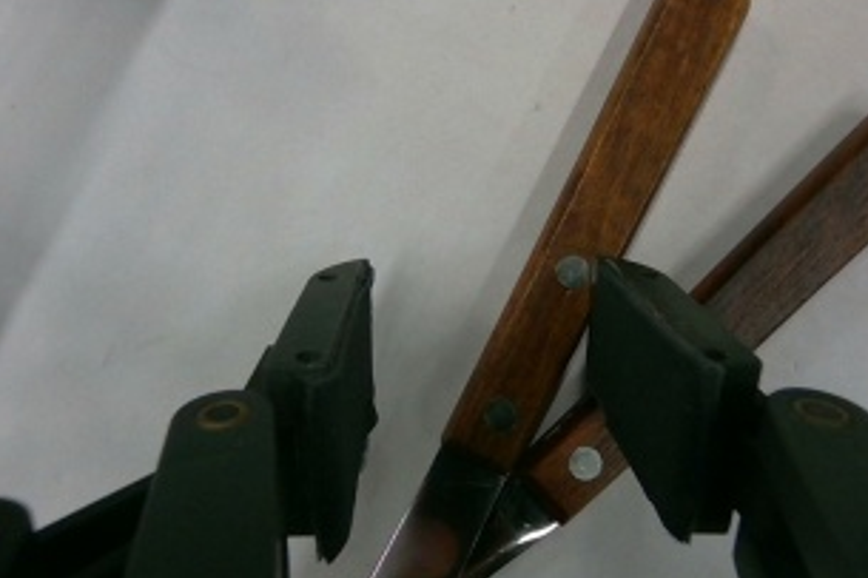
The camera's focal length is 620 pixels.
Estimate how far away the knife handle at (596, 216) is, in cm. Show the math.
True size ≈ 1.4 cm
Edge pixels: (558, 197), (632, 234)
Size in the image = √((632 − 558)² + (234 − 197)²) = 83 px
Depth = focal length × true size ÷ size in the image = 620 × 1.4 ÷ 83 = 10.5 cm
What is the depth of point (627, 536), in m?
0.115
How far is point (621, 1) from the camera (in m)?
0.121
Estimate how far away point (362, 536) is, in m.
0.116
